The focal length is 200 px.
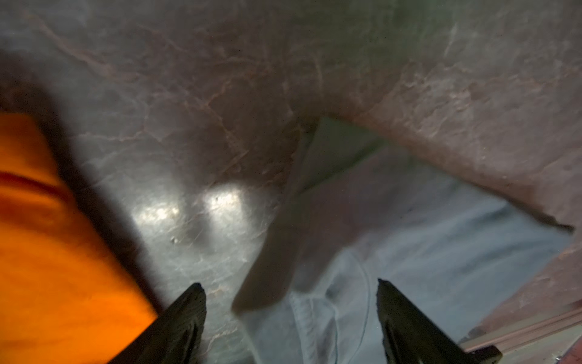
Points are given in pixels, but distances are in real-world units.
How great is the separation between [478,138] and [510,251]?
100mm

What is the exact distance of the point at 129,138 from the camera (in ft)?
0.258

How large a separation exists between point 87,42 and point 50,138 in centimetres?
3.5

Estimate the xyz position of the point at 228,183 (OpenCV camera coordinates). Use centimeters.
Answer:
(-2.8, 0.2, 9.5)

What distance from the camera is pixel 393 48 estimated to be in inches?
3.39

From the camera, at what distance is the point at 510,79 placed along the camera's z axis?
104 mm

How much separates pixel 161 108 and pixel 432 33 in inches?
4.52

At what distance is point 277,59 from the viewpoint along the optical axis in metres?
0.078

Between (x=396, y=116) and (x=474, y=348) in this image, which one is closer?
(x=396, y=116)

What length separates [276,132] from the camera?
90 millimetres

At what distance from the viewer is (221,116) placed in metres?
0.082

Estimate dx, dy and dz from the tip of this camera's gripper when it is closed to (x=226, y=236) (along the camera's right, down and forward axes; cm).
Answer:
(-3.2, -2.2, 1.2)

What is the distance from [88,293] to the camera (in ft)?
0.284

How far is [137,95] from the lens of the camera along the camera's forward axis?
2.89 inches

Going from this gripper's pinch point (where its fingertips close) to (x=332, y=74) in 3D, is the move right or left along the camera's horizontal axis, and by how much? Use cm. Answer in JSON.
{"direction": "right", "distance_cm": 1.8}

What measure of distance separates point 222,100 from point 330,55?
4.6 cm

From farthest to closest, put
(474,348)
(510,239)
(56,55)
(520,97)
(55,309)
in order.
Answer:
(474,348) → (510,239) → (520,97) → (55,309) → (56,55)

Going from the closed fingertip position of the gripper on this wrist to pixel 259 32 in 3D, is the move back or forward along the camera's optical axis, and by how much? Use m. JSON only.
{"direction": "back", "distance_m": 0.021}

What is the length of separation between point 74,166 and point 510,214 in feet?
0.805

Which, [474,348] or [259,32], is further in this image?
[474,348]

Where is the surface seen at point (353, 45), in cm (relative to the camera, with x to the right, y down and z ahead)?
(2.7, -5.0, 8.2)

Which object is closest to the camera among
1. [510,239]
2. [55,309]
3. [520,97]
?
[55,309]

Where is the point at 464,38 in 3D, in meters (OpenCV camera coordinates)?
(0.079, -0.058, 0.091)

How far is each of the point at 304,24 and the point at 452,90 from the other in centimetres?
8.0

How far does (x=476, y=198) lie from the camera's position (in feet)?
0.430

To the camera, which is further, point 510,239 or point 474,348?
point 474,348

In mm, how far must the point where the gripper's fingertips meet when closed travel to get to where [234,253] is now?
37
